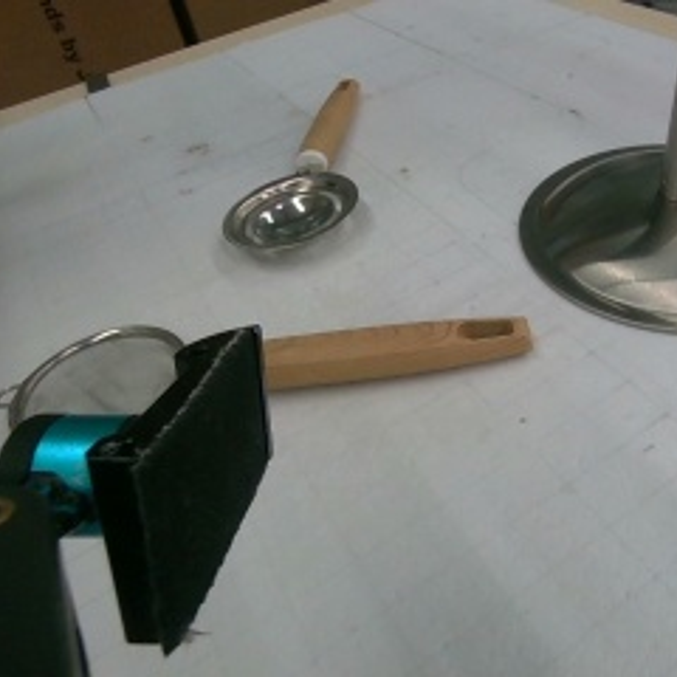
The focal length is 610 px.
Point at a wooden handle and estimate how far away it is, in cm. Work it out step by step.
Pixel: (390, 351)
Edges: (394, 324), (399, 372)
Apparent span = √((399 - 394)² + (372 - 324)²) = 48 px
True span ≈ 1.9 cm
Distance from the camera = focal length · true span / apparent span = 610 · 1.9 / 48 = 24.1 cm
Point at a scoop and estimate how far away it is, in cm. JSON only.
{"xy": [294, 207], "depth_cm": 33.0}
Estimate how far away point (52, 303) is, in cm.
31.7
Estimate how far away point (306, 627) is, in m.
0.181
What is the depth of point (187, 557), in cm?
7.2
